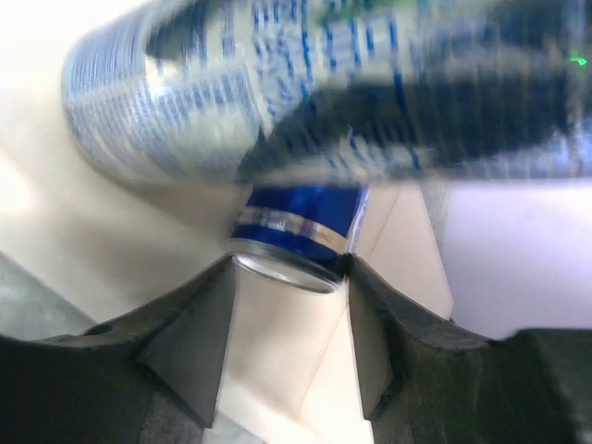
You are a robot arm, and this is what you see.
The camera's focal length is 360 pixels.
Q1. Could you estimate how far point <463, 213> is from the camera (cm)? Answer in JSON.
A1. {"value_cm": 54}

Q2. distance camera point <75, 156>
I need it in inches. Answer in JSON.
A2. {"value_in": 4}

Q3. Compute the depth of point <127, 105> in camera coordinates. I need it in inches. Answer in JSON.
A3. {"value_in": 3}

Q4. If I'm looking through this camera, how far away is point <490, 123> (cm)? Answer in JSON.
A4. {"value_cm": 5}

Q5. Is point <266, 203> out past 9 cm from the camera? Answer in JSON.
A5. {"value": true}

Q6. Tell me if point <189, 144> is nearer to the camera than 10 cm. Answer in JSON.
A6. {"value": true}

